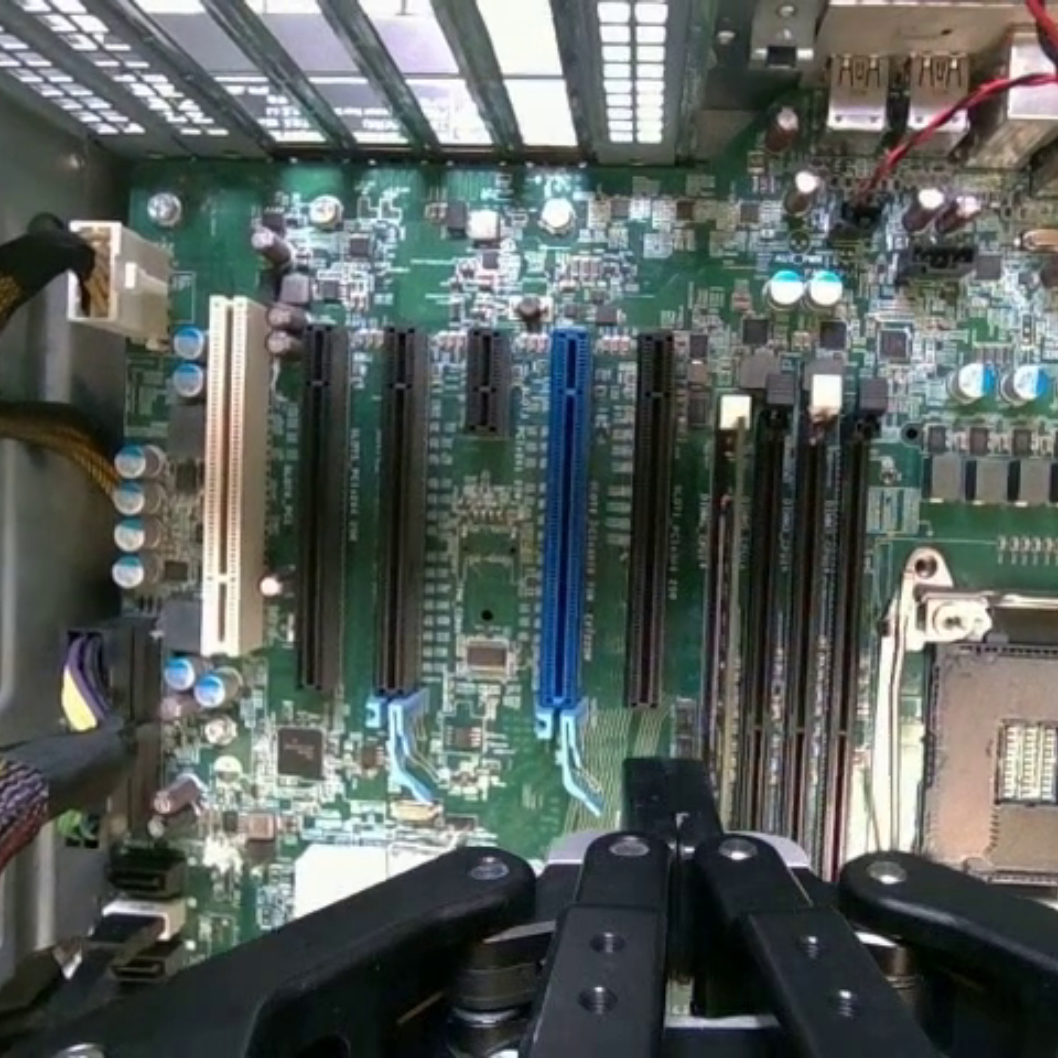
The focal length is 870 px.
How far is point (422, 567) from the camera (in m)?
0.218
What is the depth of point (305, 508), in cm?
21.3
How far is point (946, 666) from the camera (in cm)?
21.0
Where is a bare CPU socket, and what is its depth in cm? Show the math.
Position in the image: (1037, 759)
Endpoints: (1024, 883), (1037, 649)
Size in pixels = √((1037 - 1024)² + (883 - 649)²) = 234 px
Physical size ≈ 5.8 cm
Depth = focal length × physical size / size in pixels = 870 × 5.8 / 234 = 21.6 cm
